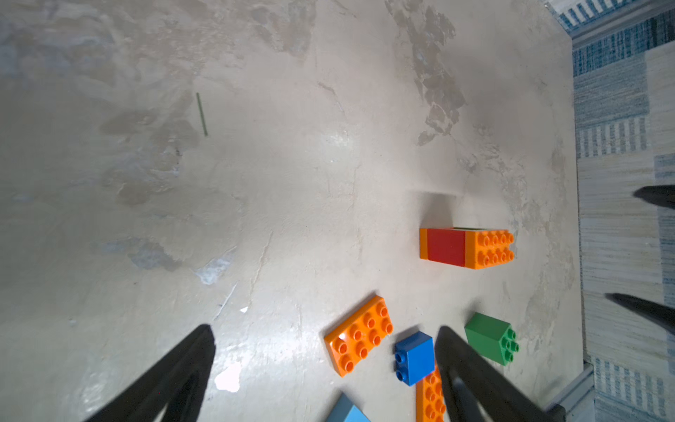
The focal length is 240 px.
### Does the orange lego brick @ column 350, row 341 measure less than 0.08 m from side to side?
Yes.

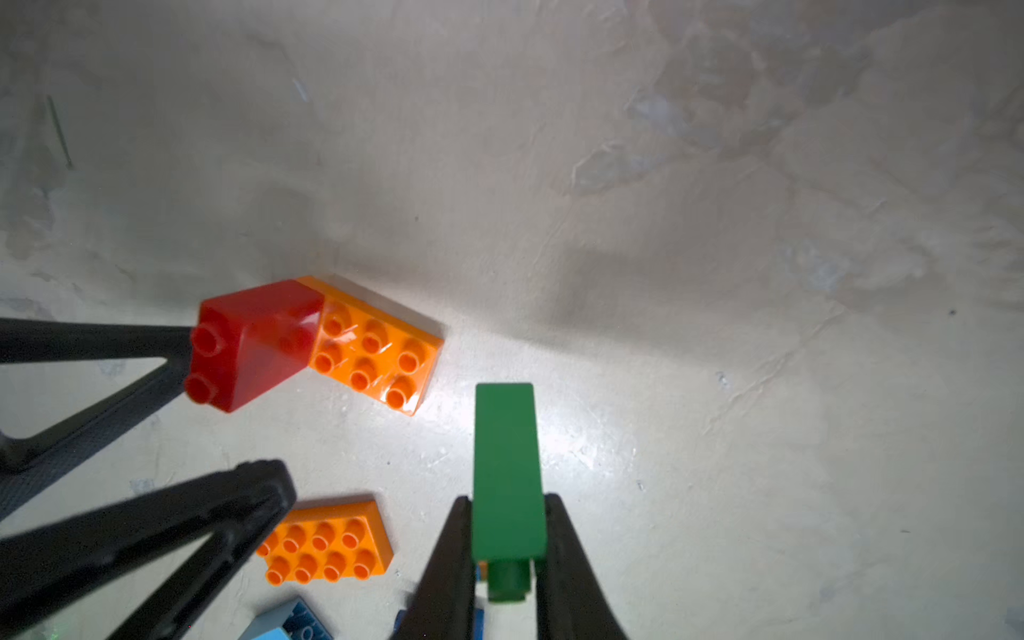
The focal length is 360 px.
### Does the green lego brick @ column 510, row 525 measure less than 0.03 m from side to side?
Yes.

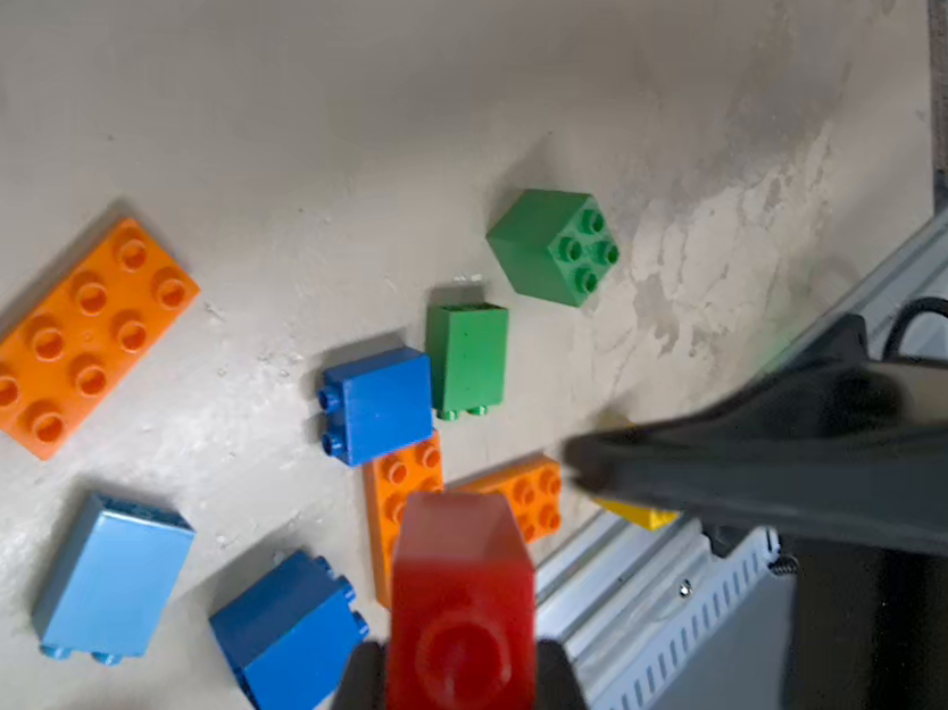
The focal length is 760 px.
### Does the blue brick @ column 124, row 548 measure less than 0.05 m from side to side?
Yes.

